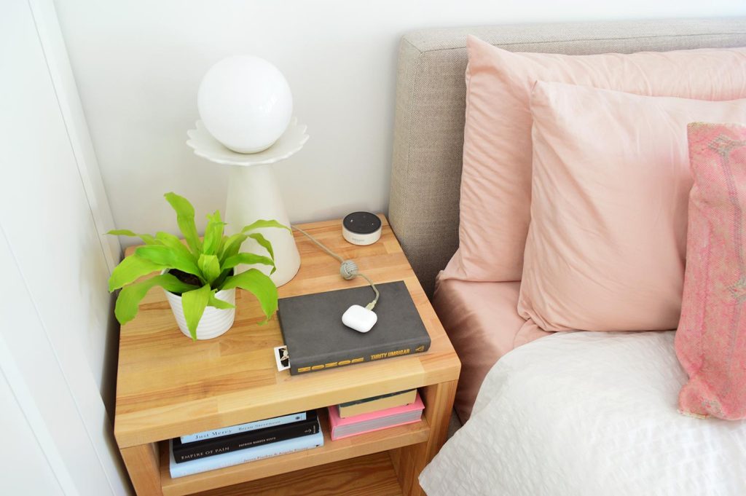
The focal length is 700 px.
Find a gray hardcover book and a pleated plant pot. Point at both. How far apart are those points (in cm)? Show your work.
Gray hardcover book: pixel (342, 341), depth ≈ 107.7 cm
Pleated plant pot: pixel (209, 317), depth ≈ 107.2 cm
Offset across the image ≈ 20.7 cm
Depth offset = 107.7 − 107.2 = 0.5 cm
Distance = √(offset across the image² + depth offset²) = √(20.7² + 0.5²) = 20.7 cm
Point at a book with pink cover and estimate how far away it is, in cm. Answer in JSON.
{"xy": [374, 419], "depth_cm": 116.0}
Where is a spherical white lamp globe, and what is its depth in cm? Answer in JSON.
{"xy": [245, 103], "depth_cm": 101.0}
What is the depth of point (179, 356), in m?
1.078
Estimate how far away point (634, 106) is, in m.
1.068
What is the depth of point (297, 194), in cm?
135.7
